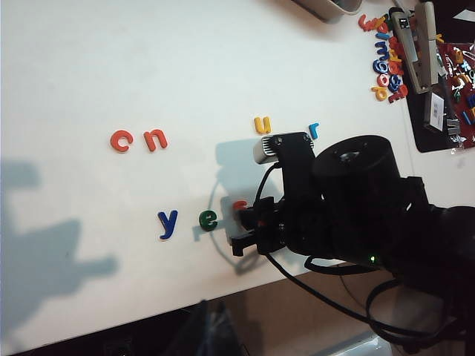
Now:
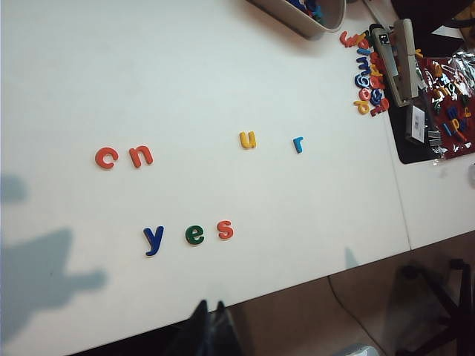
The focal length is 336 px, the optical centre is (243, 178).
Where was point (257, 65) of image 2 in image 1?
[274, 48]
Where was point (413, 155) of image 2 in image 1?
[430, 143]
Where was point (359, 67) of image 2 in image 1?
[377, 52]
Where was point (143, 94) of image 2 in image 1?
[158, 77]
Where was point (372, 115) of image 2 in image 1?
[390, 101]
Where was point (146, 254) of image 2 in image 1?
[160, 238]
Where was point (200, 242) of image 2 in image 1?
[213, 227]
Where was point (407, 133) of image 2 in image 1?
[425, 121]
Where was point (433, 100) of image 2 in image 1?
[453, 87]
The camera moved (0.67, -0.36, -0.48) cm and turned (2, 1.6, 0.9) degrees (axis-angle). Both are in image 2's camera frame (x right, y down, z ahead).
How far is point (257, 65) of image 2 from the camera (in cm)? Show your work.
In image 1: (274, 48)
Lens distortion: small
Corrected for the turn = (274, 48) rotated by (-2, -1.6, -0.9) degrees = (262, 61)
Shift in x = 262 - 257 = 5 px, too small to triangulate
Depth by eye ≈ 52.2 cm
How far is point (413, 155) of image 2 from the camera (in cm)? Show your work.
In image 1: (430, 143)
Lens distortion: small
Corrected for the turn = (430, 143) rotated by (-2, -1.6, -0.9) degrees = (417, 152)
Shift in x = 417 - 413 = 4 px, too small to triangulate
Depth by eye ≈ 67.1 cm
